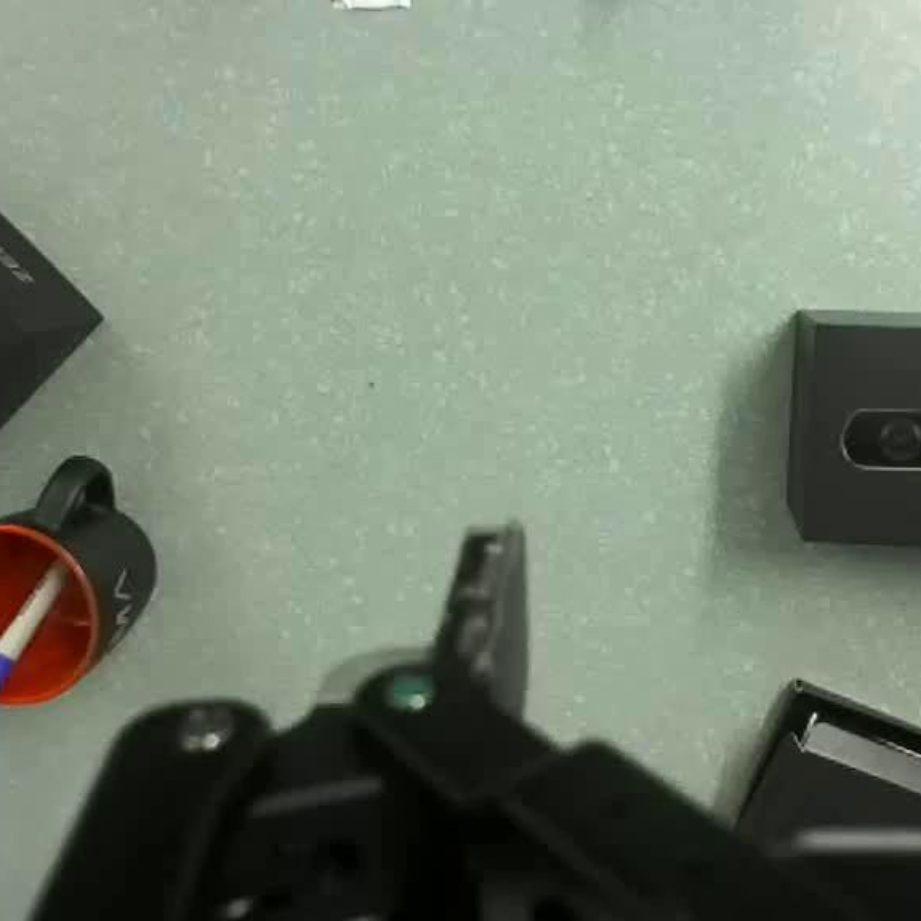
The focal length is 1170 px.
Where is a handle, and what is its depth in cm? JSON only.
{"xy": [82, 482], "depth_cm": 56.4}
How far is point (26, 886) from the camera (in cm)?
67.0
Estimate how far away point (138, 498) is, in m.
0.630
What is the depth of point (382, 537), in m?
0.625
